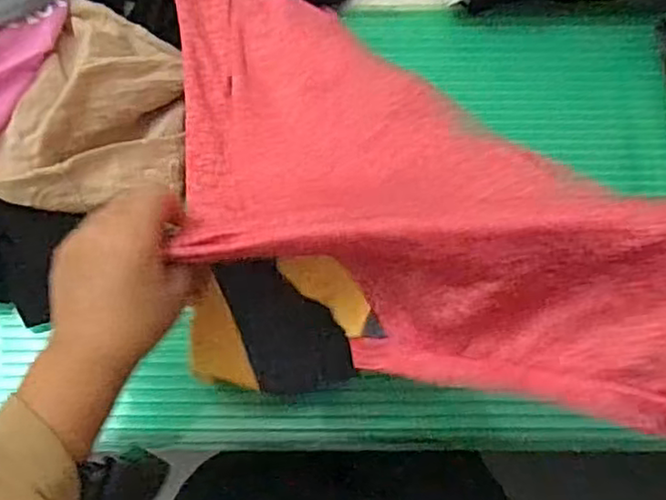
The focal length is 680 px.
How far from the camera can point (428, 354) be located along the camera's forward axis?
0.378 metres

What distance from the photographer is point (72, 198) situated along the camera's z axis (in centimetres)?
51.6

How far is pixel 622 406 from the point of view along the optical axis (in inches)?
12.75

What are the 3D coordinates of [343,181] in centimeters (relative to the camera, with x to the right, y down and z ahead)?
(0.5, -4.8, 48.2)

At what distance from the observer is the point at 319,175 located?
49.7cm

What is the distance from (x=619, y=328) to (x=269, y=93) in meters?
0.328

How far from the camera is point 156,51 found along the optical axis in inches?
22.62

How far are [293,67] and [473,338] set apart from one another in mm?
286

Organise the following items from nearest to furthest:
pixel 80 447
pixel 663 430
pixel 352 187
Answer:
pixel 663 430
pixel 80 447
pixel 352 187

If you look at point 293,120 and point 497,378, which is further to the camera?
point 293,120

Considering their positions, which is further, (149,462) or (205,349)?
(205,349)

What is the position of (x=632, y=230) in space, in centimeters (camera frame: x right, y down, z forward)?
(12.7, -0.8, 30.8)

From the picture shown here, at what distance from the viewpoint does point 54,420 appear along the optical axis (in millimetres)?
342

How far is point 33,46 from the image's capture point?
52.8cm

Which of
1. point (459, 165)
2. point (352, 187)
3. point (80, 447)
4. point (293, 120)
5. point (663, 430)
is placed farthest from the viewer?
point (293, 120)

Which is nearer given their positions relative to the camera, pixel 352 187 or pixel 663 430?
pixel 663 430

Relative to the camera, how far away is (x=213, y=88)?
564 mm

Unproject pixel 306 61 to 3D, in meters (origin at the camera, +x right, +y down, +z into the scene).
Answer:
(-0.024, -0.150, 0.544)

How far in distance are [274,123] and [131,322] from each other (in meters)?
0.227

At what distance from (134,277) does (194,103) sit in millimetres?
231

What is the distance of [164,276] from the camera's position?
1.261ft

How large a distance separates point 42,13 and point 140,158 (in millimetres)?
144

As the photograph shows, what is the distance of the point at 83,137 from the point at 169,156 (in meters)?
0.070
